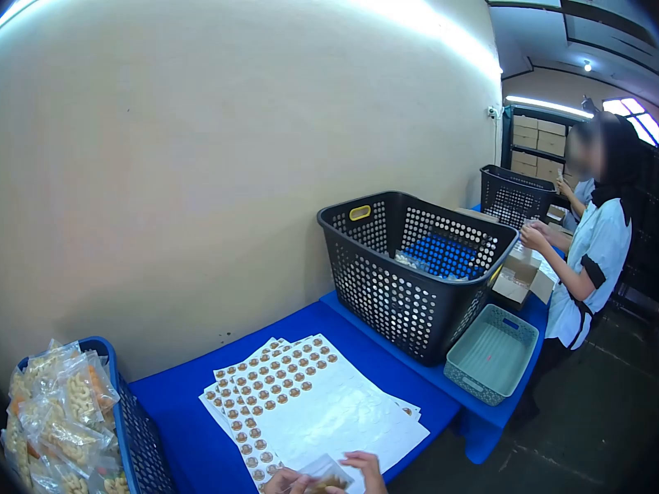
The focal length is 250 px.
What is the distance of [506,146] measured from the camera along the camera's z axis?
184.5 cm

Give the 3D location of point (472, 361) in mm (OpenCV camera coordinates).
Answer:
(428, 344, 611)

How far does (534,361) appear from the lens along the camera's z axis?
54.1 cm

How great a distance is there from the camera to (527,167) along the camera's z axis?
1901mm

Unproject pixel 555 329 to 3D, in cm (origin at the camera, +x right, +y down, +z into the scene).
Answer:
(77.5, 28.9, 56.9)

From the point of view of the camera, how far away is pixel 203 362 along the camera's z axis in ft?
2.266

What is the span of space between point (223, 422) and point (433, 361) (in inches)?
23.58

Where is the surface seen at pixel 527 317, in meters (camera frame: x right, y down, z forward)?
(0.758, 0.272, 0.716)

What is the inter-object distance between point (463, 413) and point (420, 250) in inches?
25.06

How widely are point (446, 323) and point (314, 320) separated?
0.474m

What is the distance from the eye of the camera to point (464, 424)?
0.513 m

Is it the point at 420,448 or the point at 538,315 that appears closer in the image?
the point at 420,448

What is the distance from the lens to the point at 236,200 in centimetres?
66.1

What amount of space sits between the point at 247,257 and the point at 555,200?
5.663 ft

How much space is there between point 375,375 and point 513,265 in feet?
2.662

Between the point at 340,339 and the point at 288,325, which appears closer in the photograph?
the point at 340,339

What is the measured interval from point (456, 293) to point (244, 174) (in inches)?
23.89

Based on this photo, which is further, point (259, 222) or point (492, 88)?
point (492, 88)

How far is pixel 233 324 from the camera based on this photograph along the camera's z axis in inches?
30.16

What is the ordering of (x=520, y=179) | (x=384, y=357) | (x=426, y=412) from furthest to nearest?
(x=520, y=179)
(x=384, y=357)
(x=426, y=412)

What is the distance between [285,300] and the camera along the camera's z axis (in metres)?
0.881

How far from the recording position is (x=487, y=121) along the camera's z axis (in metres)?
1.484

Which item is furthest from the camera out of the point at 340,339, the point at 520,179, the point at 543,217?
the point at 520,179
